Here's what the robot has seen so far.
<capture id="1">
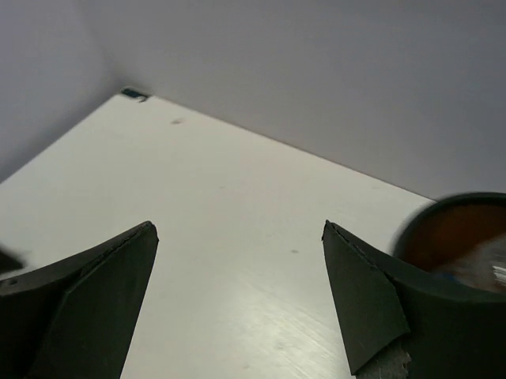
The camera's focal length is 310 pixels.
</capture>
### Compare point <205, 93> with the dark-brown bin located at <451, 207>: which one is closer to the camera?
The dark-brown bin located at <451, 207>

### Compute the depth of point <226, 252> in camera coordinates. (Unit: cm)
55.8 centimeters

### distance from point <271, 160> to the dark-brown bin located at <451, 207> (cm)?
42.7 centimeters

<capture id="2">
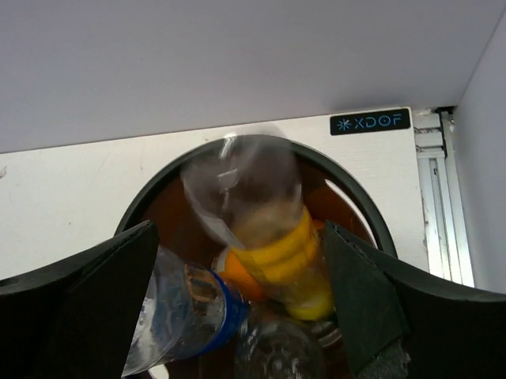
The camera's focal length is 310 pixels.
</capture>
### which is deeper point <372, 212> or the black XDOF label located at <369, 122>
The black XDOF label located at <369, 122>

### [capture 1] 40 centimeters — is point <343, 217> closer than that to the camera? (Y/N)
N

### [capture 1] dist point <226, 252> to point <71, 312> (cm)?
48.3 centimeters

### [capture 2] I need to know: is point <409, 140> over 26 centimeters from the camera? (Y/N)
Y

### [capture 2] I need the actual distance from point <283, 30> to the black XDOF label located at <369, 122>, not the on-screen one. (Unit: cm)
19.5 centimeters

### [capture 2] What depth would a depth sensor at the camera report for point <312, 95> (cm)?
43.6 centimeters

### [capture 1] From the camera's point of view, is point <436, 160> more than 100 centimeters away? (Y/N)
N

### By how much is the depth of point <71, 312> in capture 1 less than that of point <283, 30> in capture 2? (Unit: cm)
25.4 centimeters

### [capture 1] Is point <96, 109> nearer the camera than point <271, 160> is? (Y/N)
N

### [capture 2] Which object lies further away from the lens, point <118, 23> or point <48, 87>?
Point <48, 87>

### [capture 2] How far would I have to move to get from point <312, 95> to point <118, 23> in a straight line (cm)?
25.6 centimeters

